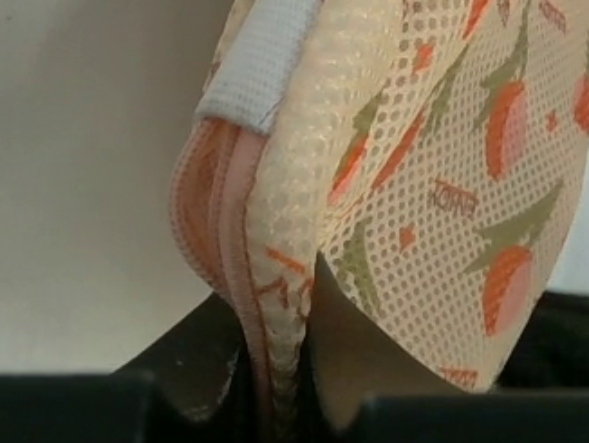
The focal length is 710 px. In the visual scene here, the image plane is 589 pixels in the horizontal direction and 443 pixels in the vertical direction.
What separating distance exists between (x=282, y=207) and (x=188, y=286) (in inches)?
4.86

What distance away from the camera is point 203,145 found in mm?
97

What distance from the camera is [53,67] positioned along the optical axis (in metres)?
0.157

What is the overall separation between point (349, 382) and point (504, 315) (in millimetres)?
136

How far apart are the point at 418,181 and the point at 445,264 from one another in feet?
0.080

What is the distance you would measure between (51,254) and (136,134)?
36 millimetres

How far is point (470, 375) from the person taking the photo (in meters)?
0.191

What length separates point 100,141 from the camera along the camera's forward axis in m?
0.172

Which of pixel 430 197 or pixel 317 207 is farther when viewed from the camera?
pixel 430 197

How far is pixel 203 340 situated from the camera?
0.093m

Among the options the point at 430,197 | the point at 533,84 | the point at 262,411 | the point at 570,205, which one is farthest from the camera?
the point at 570,205

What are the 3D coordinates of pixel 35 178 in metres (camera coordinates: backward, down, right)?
(-0.162, -0.010, -0.060)

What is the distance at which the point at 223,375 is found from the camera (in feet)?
0.263

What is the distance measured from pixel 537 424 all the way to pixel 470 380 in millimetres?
166

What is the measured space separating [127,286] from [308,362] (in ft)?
0.379

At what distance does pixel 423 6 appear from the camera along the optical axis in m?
0.133

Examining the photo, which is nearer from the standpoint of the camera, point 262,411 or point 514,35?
point 262,411

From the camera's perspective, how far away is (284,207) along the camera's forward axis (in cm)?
9.1

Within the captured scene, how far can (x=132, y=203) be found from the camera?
185 millimetres

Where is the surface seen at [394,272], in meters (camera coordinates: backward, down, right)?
(-0.169, 0.012, 0.024)

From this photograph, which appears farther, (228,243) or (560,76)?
(560,76)

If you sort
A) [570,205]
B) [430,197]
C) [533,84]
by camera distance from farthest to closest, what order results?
[570,205]
[533,84]
[430,197]

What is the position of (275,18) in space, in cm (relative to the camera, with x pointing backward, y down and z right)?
(-10.0, -2.9, -0.3)
